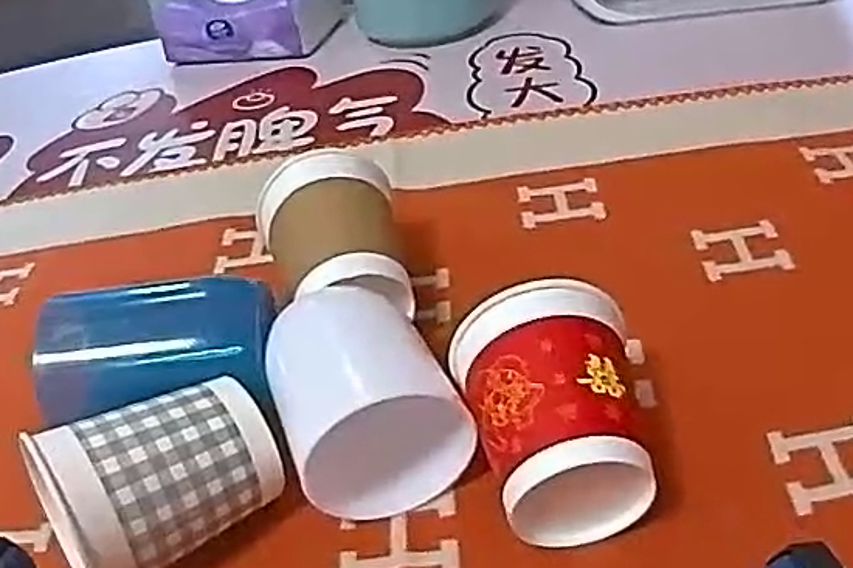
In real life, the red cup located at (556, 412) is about 10.0 cm long.
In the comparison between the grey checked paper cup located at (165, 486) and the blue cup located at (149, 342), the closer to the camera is the grey checked paper cup.
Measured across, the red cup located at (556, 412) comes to 5.8 cm.
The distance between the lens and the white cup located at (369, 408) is 33.7 cm.
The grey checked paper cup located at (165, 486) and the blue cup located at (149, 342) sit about 8.4 cm from each other.
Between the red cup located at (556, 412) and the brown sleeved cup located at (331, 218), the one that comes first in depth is the red cup.
